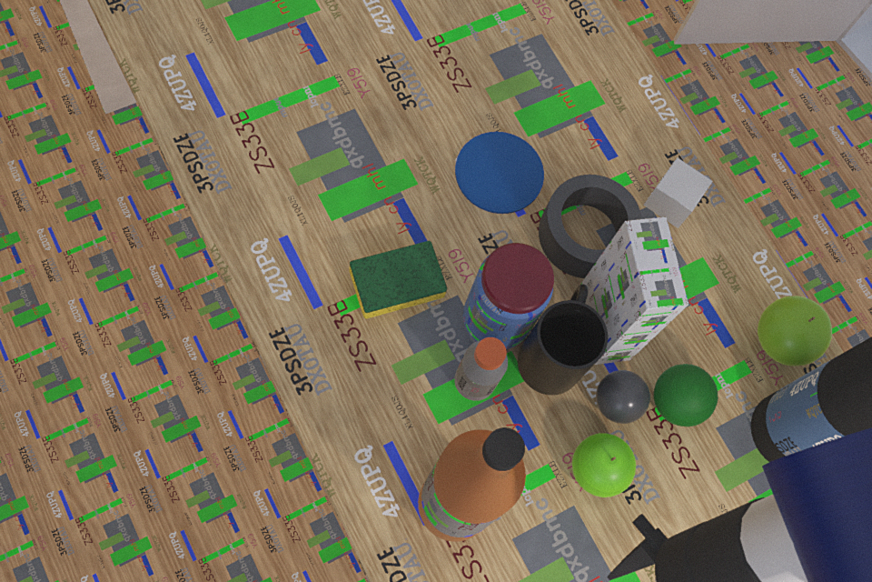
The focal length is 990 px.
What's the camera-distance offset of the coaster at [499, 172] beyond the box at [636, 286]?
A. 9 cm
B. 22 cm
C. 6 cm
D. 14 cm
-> B
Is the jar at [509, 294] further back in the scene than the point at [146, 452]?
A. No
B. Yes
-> A
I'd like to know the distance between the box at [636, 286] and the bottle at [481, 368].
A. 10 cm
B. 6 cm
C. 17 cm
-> C
